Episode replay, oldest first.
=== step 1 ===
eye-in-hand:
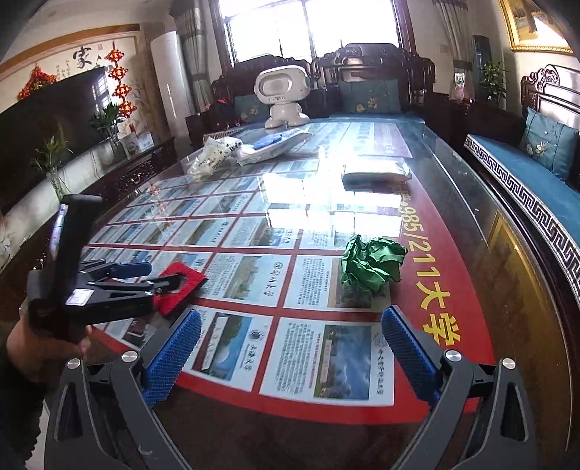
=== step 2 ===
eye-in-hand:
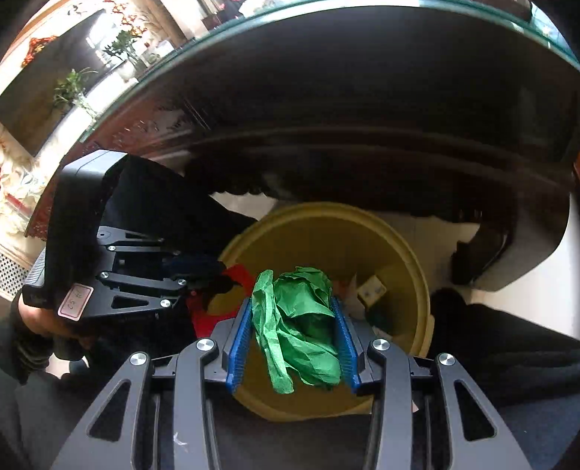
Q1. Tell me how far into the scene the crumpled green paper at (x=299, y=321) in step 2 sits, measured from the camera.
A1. It's 10.5 cm away.

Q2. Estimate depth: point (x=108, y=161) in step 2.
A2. 9.9 cm, roughly.

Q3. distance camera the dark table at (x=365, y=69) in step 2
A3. Approximately 15.0 cm.

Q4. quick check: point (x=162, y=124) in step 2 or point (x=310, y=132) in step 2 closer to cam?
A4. Should be point (x=310, y=132) in step 2.

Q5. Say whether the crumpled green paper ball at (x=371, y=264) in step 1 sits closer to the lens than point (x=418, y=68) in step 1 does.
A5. yes

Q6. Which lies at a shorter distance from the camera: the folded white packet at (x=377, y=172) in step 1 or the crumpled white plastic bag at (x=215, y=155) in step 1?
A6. the folded white packet

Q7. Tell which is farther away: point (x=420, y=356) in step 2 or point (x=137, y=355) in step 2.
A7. It's point (x=420, y=356) in step 2.

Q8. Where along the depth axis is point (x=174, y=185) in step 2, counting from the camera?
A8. Roughly 30.0 cm.

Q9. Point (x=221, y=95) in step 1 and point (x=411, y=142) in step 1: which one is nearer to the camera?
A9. That would be point (x=411, y=142) in step 1.

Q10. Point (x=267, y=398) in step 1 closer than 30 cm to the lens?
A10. yes

